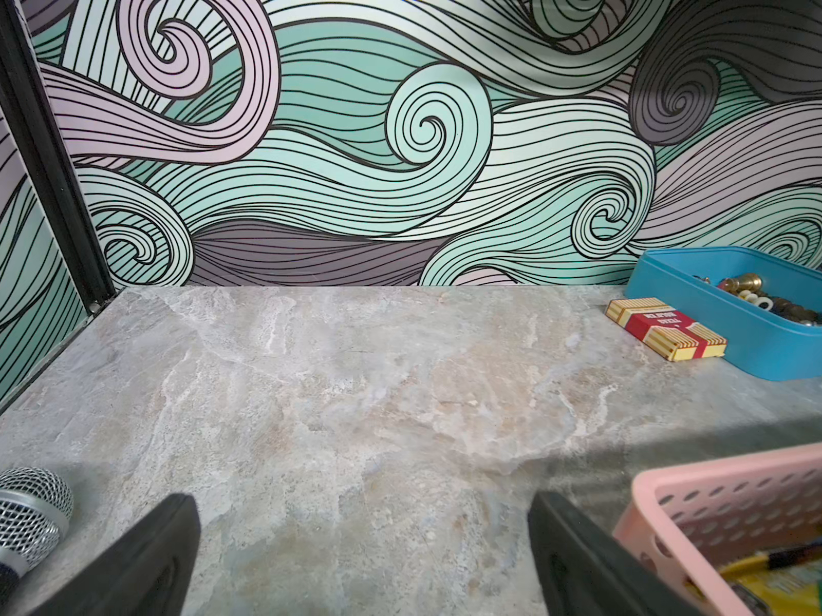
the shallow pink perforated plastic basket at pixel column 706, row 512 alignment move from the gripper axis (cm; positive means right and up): (17.6, -7.7)
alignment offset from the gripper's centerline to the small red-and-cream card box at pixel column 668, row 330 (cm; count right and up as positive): (34.1, -10.1)
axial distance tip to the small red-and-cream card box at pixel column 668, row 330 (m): 0.272
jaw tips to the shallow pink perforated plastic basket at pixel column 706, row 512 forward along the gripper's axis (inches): 2.1
